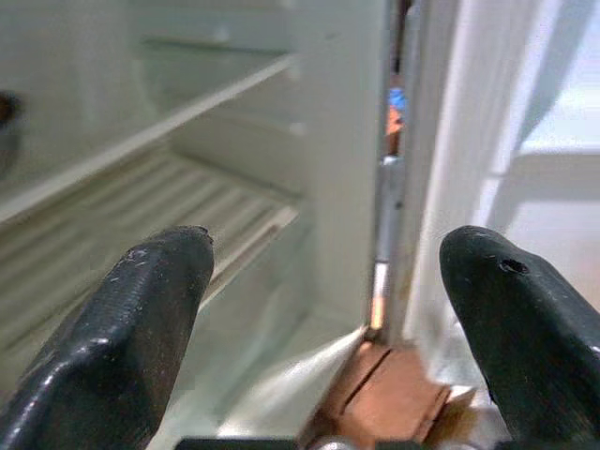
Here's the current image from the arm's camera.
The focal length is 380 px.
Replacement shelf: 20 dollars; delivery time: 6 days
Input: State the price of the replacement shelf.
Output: The replacement shelf costs 20 dollars.
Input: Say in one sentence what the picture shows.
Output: Two black gripper fingers reach toward the inside of what looks like an open, pale refrigerator.
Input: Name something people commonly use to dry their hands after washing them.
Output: A towel
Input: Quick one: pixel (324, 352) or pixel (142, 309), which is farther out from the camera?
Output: Pixel (324, 352)
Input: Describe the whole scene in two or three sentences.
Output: A pale refrigerator-like interior with shelves fills the left side, and a white door-like panel stands on the right. Two shiny black gripper fingers come in from the lower corners. Between them, reddish-brown flat pieces are visible near the bottom, and the view is rather blurry.
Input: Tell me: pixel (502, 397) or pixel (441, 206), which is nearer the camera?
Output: Pixel (502, 397)
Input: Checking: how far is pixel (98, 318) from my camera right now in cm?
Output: About 6 cm
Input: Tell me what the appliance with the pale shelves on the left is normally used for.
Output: Keeping food cold
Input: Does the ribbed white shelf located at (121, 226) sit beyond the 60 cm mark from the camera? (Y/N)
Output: N
